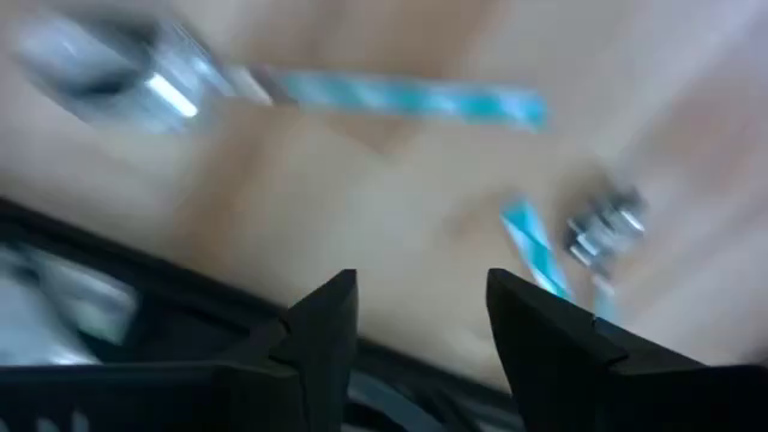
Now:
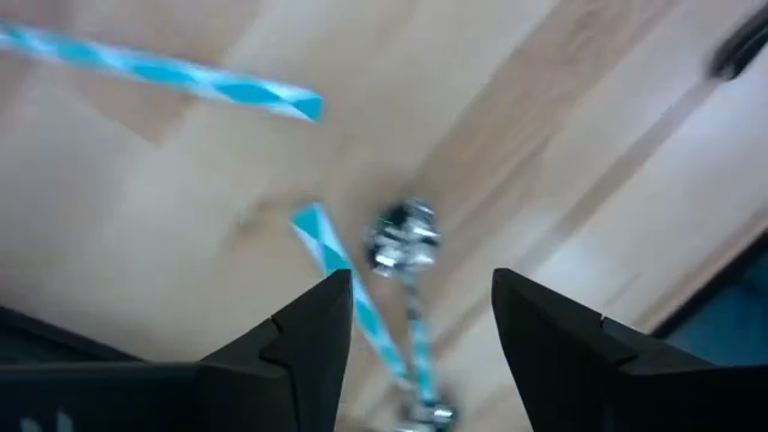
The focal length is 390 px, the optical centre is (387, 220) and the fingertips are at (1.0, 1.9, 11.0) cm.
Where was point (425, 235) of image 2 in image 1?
[620, 221]
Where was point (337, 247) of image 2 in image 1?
[541, 237]
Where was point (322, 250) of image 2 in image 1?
[527, 240]
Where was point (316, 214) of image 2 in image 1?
[522, 208]
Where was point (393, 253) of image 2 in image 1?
[590, 238]
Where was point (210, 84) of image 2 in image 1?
[443, 102]
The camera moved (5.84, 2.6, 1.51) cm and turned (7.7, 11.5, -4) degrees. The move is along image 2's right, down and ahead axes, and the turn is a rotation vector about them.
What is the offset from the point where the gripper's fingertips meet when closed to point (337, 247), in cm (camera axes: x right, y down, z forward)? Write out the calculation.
In image 1: (541, 237)
Lens distortion: small
Corrected for the turn = (541, 237) rotated by (-7.7, -11.5, 4) degrees = (455, 296)
Parallax in x = 455 - 337 = 118 px
Pixels from centre = 455 - 387 = 68 px
Depth = (focal length * move right - pixels from centre * move ahead) / parallax = (390 * 5.84 - 68 * 1.51) / 118 = (2277.6 - 102.68) / 118 = 2174.92 / 118 = 18.4 cm
Right of the camera = (x - centre x) * depth / focal length = (337 - 387) * 18.4 / 390 = -2.4 cm
Down from the camera = (y - centre y) * depth / focal length = (247 - 220) * 18.4 / 390 = 1.3 cm
From the fingertips = (right, down, depth) - fingertips = (-2.4, 1.3, 18.4) - (1.0, 1.9, 11.0) = (-3.4, -0.6, 7.4) cm
Would closing now pinch that exact spot? no
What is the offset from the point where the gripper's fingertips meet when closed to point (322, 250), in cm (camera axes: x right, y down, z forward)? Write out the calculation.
In image 1: (527, 240)
Lens distortion: small
Corrected for the turn = (527, 240) rotated by (-7.7, -11.5, 4) degrees = (442, 298)
Parallax in x = 442 - 322 = 120 px
Pixels from centre = 442 - 387 = 55 px
Depth = (focal length * move right - pixels from centre * move ahead) / parallax = (390 * 5.84 - 55 * 1.51) / 120 = (2277.6 - 83.05) / 120 = 2194.55 / 120 = 18.3 cm
Right of the camera = (x - centre x) * depth / focal length = (322 - 387) * 18.3 / 390 = -3.0 cm
Down from the camera = (y - centre y) * depth / focal length = (250 - 220) * 18.3 / 390 = 1.4 cm
From the fingertips = (right, down, depth) - fingertips = (-3.0, 1.4, 18.3) - (1.0, 1.9, 11.0) = (-4.0, -0.5, 7.3) cm
Would closing now pinch that exact spot? no
